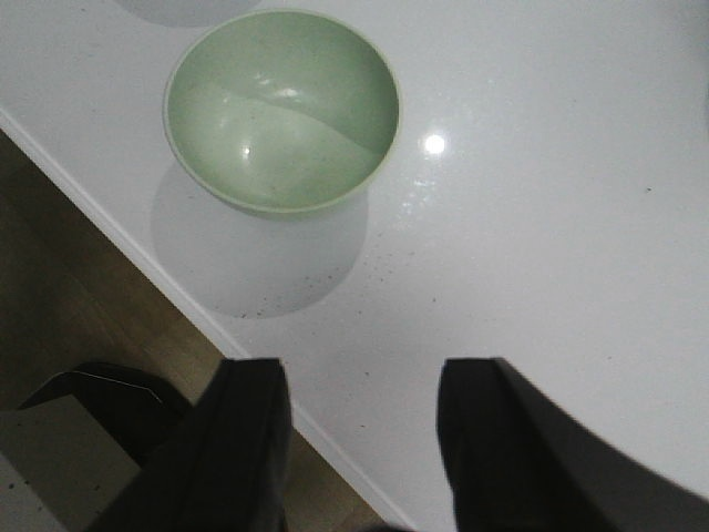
the floor at x=67, y=289 z distance from camera - 1.047 m.
Distance (the green bowl at x=283, y=108, pixel x=620, y=37) - 0.253 m.
pixel x=620, y=37 distance from viewpoint - 0.399 m.
pixel x=180, y=493 distance from viewpoint - 0.073 m.
